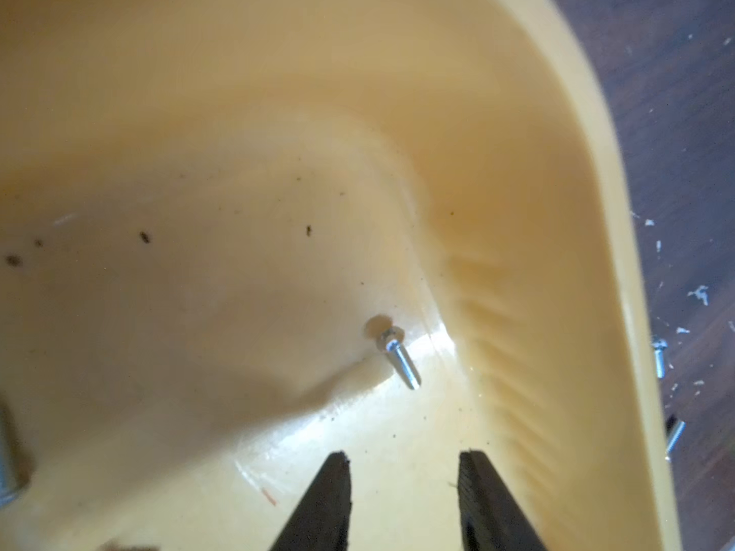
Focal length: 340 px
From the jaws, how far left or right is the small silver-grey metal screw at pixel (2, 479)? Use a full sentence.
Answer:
The side-to-side move that centers the gripper on the small silver-grey metal screw at pixel (2, 479) is 9.9 centimeters left.
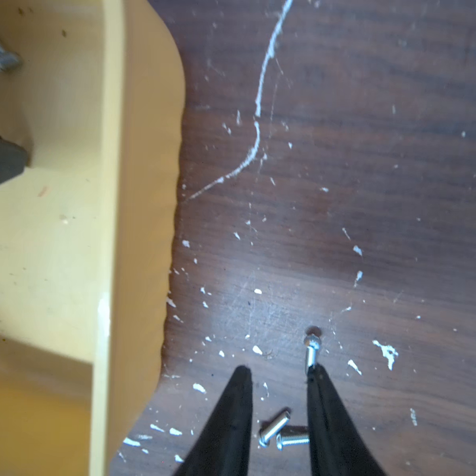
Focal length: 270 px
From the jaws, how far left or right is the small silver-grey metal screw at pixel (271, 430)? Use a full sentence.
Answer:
The side-to-side move that centers the gripper on the small silver-grey metal screw at pixel (271, 430) is 0.3 centimeters left.
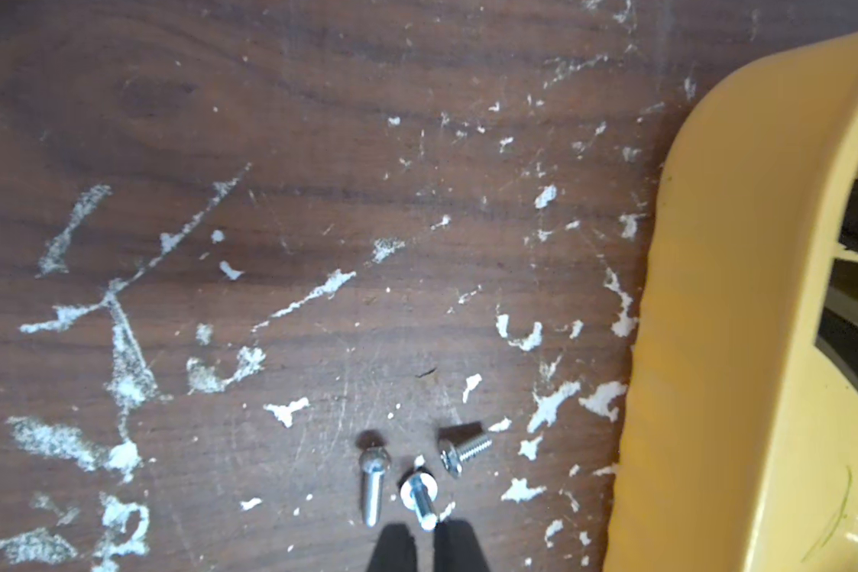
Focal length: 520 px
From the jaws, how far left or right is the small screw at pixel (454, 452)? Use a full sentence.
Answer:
The side-to-side move that centers the gripper on the small screw at pixel (454, 452) is 1.2 centimeters right.
